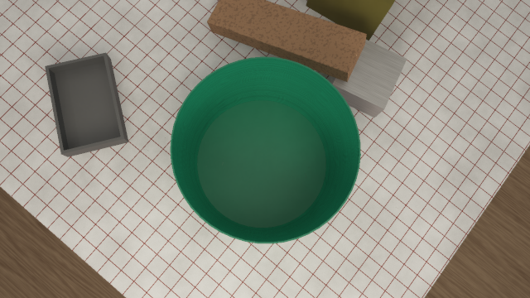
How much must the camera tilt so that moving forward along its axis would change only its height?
12°

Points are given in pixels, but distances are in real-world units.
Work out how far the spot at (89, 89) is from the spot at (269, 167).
0.271 metres

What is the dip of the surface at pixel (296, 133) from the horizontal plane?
0°

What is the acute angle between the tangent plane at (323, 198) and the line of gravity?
16°

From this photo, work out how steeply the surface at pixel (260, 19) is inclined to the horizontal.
13°

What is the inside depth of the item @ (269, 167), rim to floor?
0.108 metres

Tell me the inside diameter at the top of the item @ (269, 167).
0.206 metres

